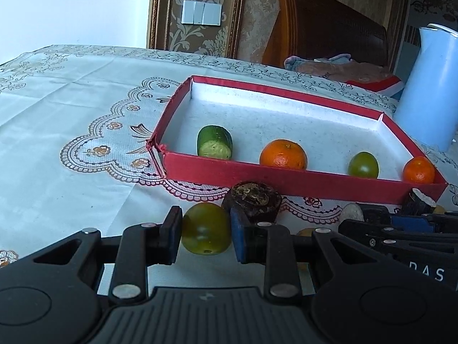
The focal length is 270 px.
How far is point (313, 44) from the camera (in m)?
1.286
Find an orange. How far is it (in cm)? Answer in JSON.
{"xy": [283, 154], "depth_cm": 22.8}
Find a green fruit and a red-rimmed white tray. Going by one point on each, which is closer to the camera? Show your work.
Green fruit: at (205, 232), depth ≈ 13.8 cm
Red-rimmed white tray: at (331, 129), depth ≈ 35.4 cm
Compare the depths: 13.8 < 35.4
Closer to the camera: green fruit
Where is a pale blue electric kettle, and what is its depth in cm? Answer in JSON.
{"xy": [431, 110], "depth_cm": 36.8}
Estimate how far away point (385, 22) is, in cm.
208.1
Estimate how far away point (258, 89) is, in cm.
37.2
